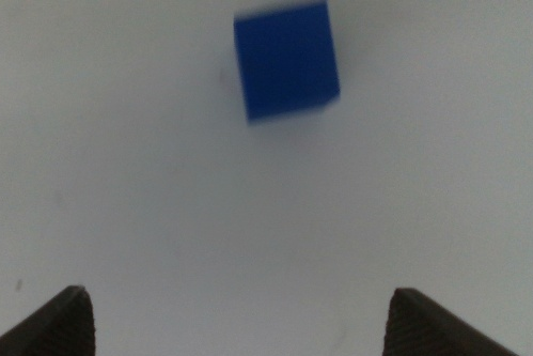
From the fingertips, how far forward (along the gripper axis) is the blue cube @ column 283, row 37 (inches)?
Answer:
6.8
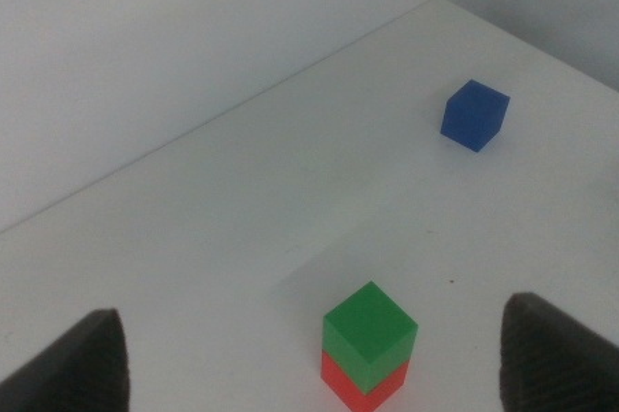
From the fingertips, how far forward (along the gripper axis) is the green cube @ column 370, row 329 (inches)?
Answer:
10.6
